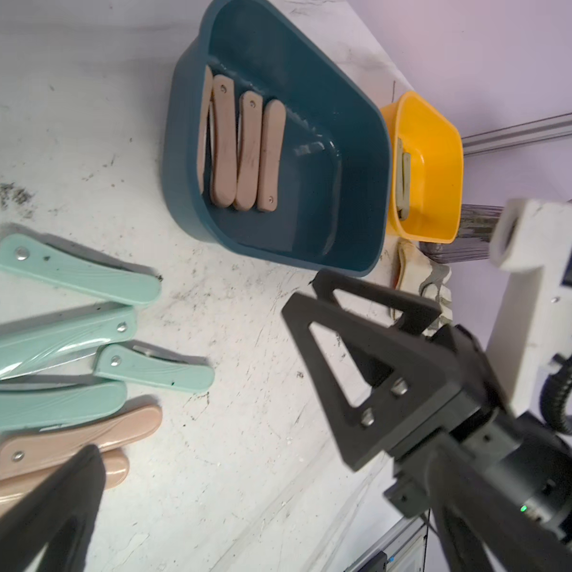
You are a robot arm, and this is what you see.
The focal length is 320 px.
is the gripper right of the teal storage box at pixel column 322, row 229 no
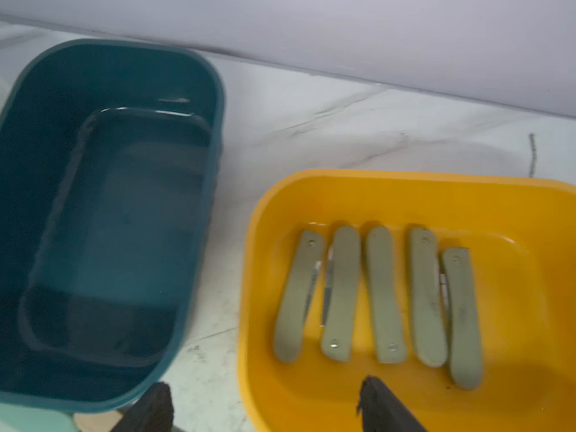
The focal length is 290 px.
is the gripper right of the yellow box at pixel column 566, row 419 no
